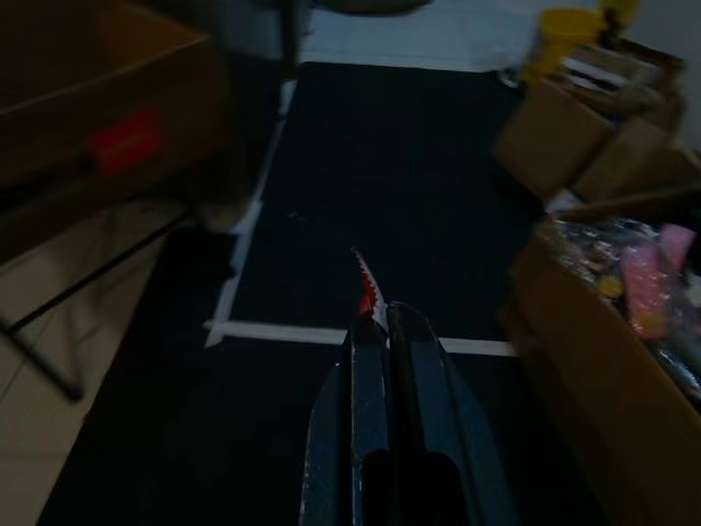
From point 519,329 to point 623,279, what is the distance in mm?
277

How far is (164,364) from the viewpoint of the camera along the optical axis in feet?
2.911

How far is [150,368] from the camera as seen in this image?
880 millimetres

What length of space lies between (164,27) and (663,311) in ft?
2.767

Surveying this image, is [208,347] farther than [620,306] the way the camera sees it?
Yes

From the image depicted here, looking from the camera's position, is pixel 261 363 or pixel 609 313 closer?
pixel 609 313

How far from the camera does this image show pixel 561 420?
0.789 metres

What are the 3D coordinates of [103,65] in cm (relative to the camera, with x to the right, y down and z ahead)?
(-45.7, -35.3, 81.9)

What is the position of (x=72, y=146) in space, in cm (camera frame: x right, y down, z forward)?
(-34.4, -13.7, 54.9)

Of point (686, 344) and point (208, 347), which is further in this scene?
point (208, 347)

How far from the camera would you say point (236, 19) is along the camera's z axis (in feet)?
3.075

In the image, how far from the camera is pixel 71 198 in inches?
22.89

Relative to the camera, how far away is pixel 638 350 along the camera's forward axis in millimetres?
593

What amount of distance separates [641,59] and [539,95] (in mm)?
236

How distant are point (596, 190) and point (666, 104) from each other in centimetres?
26.3

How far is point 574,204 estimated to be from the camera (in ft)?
3.505

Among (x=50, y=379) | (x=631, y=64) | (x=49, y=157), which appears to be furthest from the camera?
(x=631, y=64)

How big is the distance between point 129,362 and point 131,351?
0.024m

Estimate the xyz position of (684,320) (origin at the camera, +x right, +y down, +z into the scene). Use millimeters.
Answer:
(450, 86, 604)

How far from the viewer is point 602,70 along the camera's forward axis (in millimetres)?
1039

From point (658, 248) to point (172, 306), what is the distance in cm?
90.9

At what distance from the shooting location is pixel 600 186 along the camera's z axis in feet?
3.313

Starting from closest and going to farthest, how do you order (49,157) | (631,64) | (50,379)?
1. (49,157)
2. (50,379)
3. (631,64)
